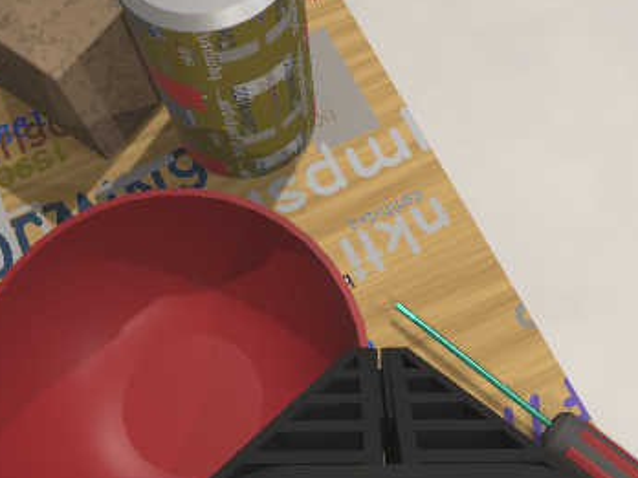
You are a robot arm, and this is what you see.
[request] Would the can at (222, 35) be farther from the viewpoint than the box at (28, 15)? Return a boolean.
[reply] false
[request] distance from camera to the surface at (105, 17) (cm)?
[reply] 33 cm
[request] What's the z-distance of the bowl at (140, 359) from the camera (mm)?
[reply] 346 mm
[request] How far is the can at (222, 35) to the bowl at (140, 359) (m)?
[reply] 0.15 m
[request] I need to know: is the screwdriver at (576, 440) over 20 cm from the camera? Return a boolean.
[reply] true
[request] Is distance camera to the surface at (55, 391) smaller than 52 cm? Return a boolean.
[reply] true
